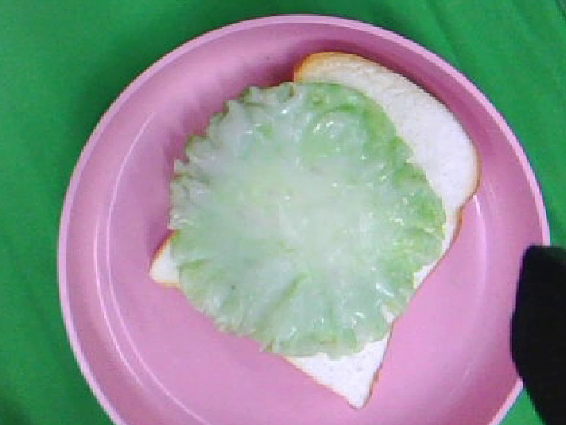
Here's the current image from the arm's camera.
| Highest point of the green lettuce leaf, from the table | 3.0 centimeters |
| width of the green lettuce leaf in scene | 11.4 centimeters |
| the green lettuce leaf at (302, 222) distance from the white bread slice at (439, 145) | 6.9 centimeters |
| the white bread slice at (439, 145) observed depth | 30.8 centimeters |
